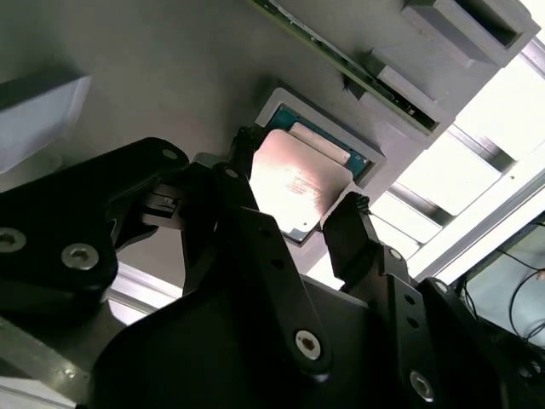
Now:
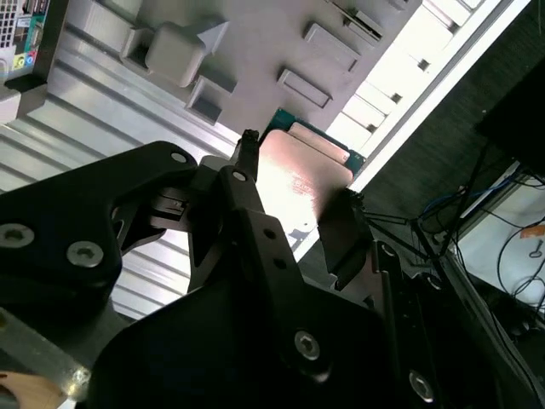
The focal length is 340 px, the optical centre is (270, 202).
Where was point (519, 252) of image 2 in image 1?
[534, 294]
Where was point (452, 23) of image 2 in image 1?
out of view
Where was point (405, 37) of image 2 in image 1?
[473, 114]
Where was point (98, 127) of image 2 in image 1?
out of view
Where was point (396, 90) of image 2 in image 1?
[443, 207]
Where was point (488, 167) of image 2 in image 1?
hidden
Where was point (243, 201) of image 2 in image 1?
on the gripper
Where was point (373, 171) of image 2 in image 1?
hidden
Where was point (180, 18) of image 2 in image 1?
out of view
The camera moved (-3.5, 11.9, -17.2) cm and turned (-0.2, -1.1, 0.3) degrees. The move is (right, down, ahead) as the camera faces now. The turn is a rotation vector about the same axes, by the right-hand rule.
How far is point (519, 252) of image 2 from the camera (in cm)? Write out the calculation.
Same point in image 1: (534, 294)
Lens distortion: small
Corrected for the turn = (534, 294) rotated by (0.2, 1.1, -0.3) degrees = (545, 293)
Shift in y = 293 - 252 = 41 px
Pixels from centre = 293 - 202 = 91 px
Depth = (focal length · move down - pixels from centre · move ahead) / shift = (340 · 11.9 - 91 · (-17.2)) / 41 = (4046 - (-1565.2)) / 41 = 5611.2 / 41 = 136.9 cm
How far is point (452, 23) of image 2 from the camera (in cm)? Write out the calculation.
Same point in image 1: out of view, so can't triangulate
Depth by eye ≈ 31.7 cm
